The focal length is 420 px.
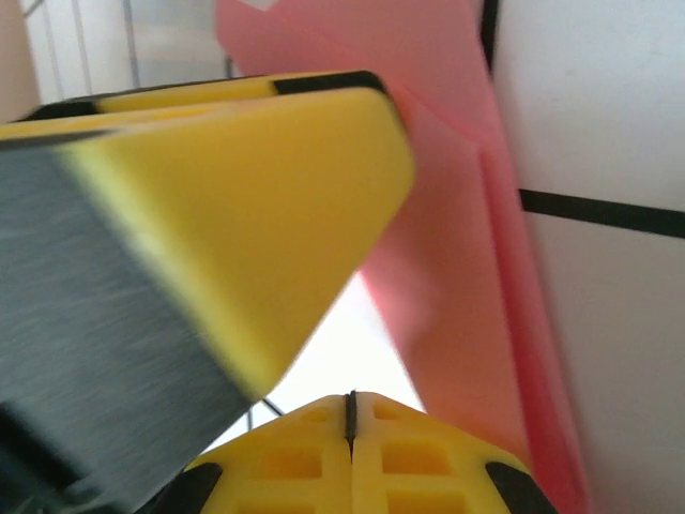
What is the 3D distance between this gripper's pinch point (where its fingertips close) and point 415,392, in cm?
2.4

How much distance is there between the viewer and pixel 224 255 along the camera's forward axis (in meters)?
0.045

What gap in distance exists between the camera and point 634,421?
0.235 ft

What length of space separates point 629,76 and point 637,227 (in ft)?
0.075

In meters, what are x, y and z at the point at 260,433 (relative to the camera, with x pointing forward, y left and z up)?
(0.072, 0.014, -0.029)

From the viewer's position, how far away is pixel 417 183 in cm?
9.5

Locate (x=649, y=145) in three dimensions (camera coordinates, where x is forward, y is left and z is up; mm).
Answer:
(62, -46, 17)

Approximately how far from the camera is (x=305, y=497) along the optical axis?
0.056 m

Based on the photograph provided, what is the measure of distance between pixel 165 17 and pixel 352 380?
16.6cm

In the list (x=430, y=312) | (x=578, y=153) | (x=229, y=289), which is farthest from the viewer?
(x=430, y=312)

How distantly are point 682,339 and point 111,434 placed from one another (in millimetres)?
79

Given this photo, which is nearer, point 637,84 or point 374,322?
point 637,84

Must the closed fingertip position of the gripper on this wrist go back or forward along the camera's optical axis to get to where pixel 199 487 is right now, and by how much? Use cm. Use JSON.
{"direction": "back", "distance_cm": 3.6}

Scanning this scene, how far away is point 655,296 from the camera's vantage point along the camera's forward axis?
66 mm

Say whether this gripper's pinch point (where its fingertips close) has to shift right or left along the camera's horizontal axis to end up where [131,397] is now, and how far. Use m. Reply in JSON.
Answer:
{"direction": "left", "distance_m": 0.025}

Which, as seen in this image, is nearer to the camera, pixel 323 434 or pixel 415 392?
pixel 323 434

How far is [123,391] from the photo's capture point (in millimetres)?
45

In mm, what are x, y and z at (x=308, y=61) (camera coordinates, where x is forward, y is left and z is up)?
(115, 9, 54)

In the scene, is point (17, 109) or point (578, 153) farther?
point (17, 109)

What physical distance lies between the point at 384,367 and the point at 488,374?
3.3cm

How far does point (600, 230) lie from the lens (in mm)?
70

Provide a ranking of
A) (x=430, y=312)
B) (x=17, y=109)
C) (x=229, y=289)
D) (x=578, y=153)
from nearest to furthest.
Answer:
(x=229, y=289) < (x=578, y=153) < (x=430, y=312) < (x=17, y=109)

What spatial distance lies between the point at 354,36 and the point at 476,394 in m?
0.088

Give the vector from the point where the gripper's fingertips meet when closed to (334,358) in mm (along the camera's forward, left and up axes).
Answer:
(41, 5, 4)

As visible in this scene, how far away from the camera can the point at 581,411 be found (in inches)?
3.08

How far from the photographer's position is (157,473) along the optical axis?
0.158ft
